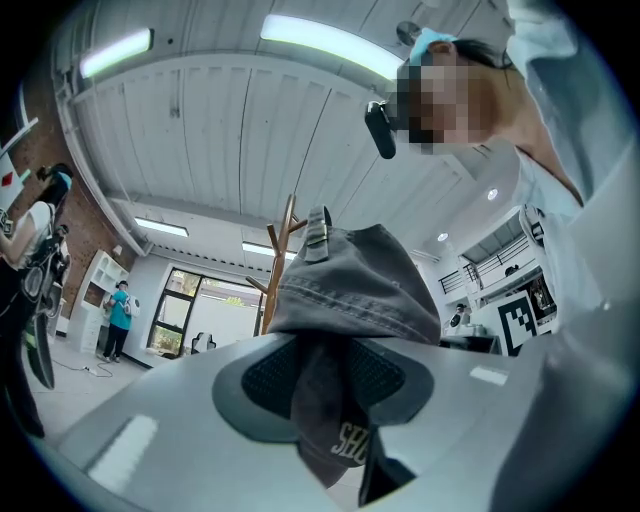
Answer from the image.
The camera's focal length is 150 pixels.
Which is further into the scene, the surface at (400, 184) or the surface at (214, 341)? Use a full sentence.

Checking the surface at (400, 184) against the surface at (214, 341), the farther from the camera turns out to be the surface at (214, 341).

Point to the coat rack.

(279, 262)

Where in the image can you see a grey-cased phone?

I can't spot any grey-cased phone.

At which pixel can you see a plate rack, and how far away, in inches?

This photo doesn't show any plate rack.

